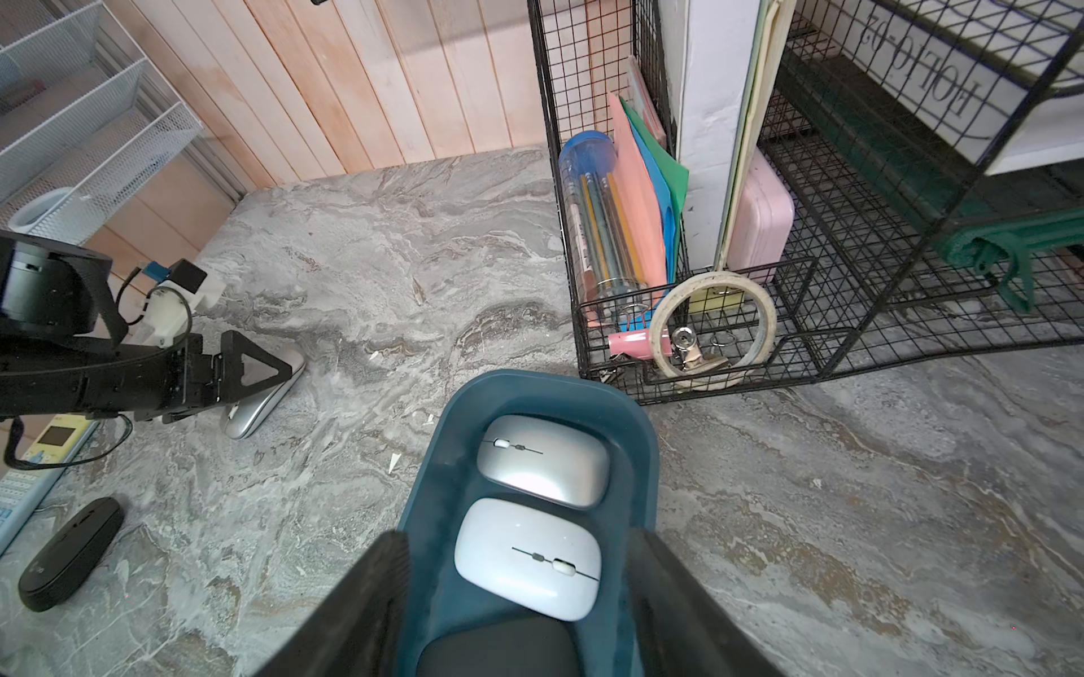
- What distance separates the dark mouse seen at [499, 650] from the camera in centimetres? Don't guess: give 'n/a' if it isn't shown.
- approx. 24.9 cm
- I'd like the distance from the camera to the white mouse seen at [528, 556]. Measure in centimetres. Don't guess: give 'n/a' if it isn't shown.
- approx. 26.8 cm
- At which pixel can you see a grey mouse, and how far away, in centimetres? Don't guess: give 'n/a' if it isn't shown.
- [542, 464], 30.0 cm
- Where in the image do you see any storage box, and how far from the camera (in centimetres)? Don't guess: give 'n/a' if it isn't shown.
- [528, 387], 30.9 cm
